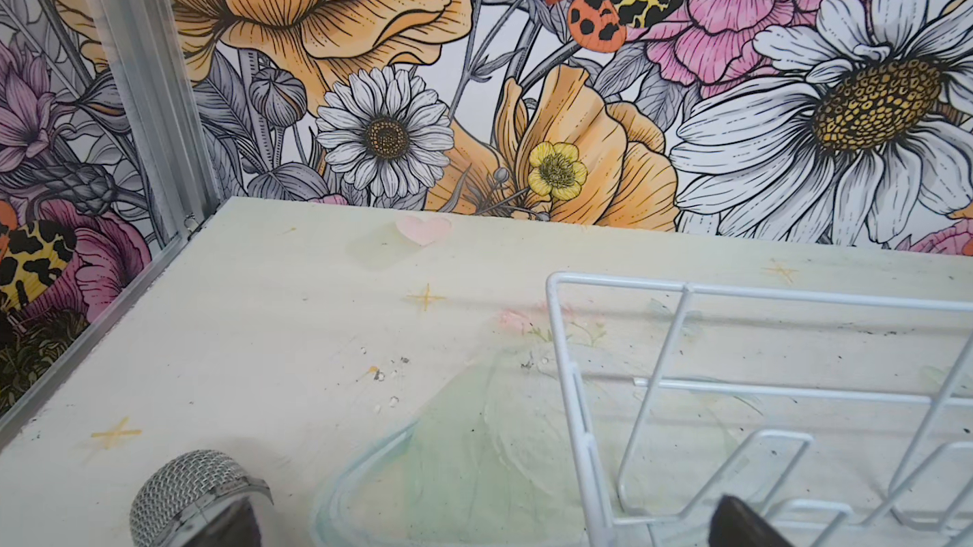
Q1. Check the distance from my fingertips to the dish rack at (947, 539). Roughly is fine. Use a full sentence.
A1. The distance from the fingertips to the dish rack at (947, 539) is 30cm.

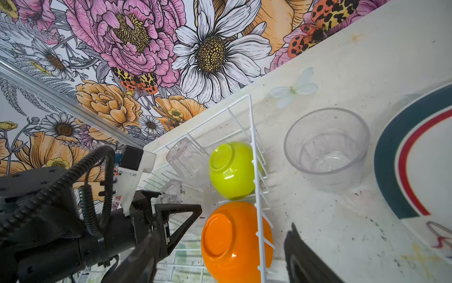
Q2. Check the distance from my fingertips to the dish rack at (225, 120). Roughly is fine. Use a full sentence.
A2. The distance from the fingertips to the dish rack at (225, 120) is 41cm.

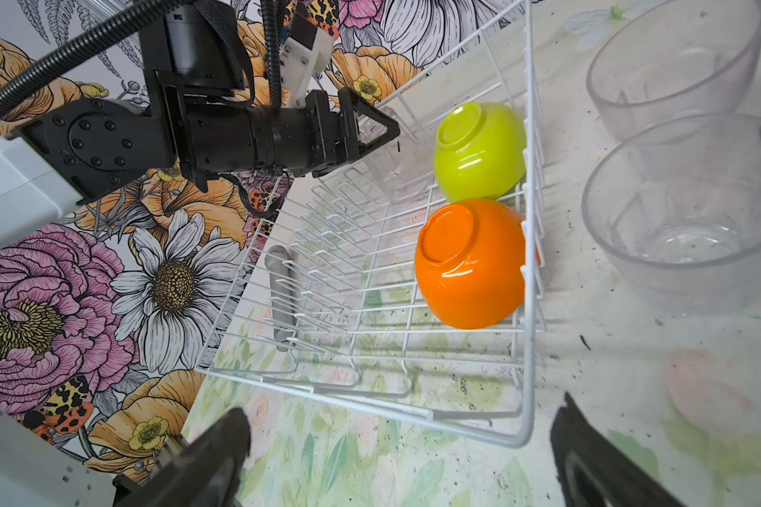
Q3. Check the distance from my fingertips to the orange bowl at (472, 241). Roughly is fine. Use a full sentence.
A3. The distance from the fingertips to the orange bowl at (472, 241) is 16cm.

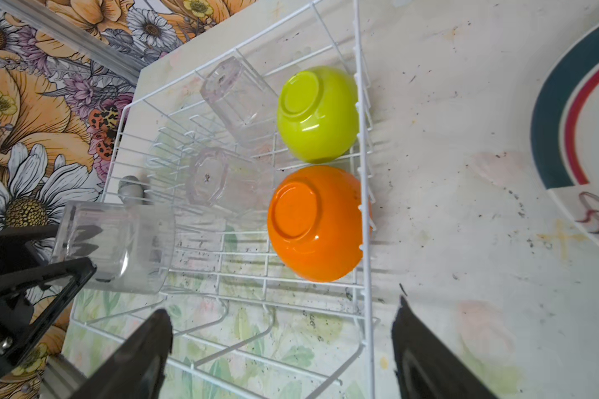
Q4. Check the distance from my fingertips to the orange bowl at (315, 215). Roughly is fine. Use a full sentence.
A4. The distance from the fingertips to the orange bowl at (315, 215) is 16cm.

